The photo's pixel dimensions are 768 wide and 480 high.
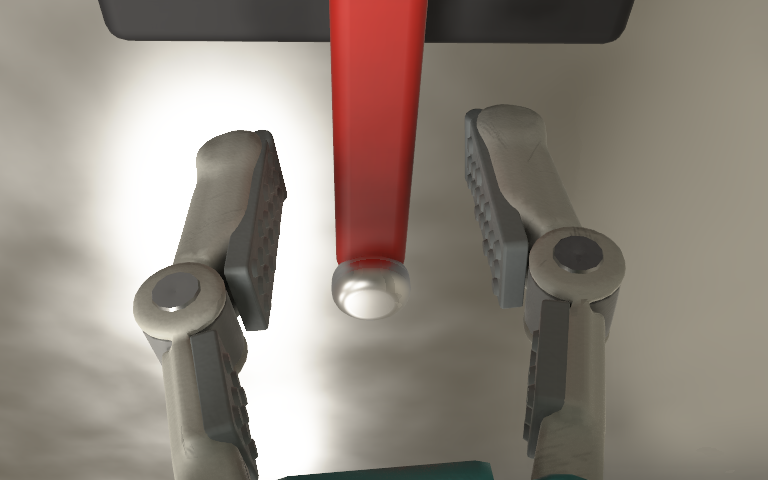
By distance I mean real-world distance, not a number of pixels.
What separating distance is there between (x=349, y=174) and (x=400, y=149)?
0.010 m

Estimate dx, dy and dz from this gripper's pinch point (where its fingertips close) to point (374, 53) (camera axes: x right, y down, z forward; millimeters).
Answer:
(0, -18, -19)

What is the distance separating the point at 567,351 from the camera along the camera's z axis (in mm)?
85

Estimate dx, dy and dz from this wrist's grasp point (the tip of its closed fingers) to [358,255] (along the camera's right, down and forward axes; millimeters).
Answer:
(-3, 12, 15)

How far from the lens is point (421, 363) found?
0.258 meters

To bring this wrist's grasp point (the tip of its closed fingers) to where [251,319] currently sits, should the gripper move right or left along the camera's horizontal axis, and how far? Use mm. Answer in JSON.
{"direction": "left", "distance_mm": 19}

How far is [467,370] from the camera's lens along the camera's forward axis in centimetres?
26.3

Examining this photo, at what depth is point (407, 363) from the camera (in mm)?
257

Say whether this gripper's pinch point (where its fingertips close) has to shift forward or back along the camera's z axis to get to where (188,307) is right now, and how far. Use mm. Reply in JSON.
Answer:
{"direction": "back", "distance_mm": 27}

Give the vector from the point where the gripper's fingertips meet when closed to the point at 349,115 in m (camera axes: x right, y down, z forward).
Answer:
(-0.004, -0.011, -0.011)

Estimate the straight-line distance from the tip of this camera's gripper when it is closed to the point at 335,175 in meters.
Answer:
0.007

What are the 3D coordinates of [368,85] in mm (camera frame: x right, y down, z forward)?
(-2, -24, 105)

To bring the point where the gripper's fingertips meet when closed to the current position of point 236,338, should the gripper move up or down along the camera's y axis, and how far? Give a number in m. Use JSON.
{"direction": "down", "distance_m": 0.024}

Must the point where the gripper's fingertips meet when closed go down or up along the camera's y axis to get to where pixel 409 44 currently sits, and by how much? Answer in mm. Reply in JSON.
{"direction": "up", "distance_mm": 19}

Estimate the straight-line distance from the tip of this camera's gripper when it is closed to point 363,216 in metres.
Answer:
0.008

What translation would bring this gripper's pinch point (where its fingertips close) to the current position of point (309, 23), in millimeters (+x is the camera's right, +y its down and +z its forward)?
(-12, -31, 8)

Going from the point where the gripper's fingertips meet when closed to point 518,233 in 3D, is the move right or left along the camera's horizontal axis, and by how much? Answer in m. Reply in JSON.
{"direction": "right", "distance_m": 0.021}

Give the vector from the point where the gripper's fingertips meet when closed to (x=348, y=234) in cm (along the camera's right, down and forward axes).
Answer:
(-0.5, 0.8, 1.0)

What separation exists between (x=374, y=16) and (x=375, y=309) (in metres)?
0.062
